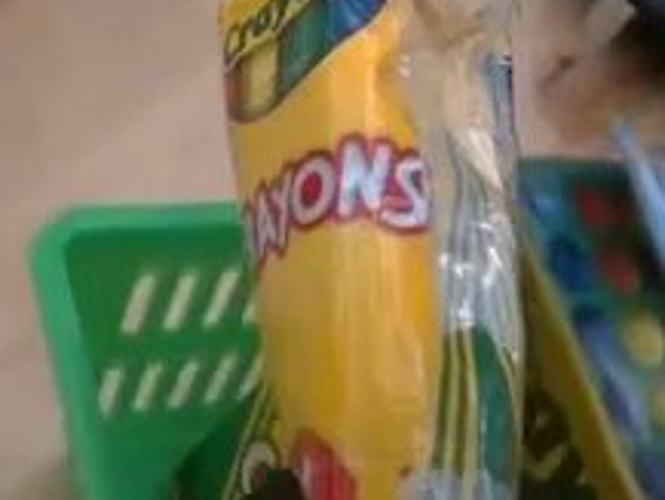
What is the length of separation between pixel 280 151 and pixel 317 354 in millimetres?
20

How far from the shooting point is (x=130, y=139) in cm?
22.8

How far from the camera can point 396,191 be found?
86mm

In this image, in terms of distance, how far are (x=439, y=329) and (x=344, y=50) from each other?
0.088 ft

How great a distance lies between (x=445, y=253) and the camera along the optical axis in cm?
8.6

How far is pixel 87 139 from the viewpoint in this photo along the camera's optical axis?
0.732 feet

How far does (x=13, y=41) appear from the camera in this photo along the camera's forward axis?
0.23 metres

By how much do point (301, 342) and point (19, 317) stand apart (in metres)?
0.12

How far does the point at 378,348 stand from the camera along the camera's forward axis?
81mm

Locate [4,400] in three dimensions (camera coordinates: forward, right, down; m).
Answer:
(0.180, -0.061, 0.028)

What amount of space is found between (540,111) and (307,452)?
0.764ft

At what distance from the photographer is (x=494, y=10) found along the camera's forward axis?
0.325 ft

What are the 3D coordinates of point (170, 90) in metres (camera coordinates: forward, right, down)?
(0.242, -0.039, -0.038)

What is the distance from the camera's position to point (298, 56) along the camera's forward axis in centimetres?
9.4

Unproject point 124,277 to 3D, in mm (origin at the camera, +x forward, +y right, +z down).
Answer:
(135, -29, 4)

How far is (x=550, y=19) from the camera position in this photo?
0.33 metres

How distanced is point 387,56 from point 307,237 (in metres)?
0.02
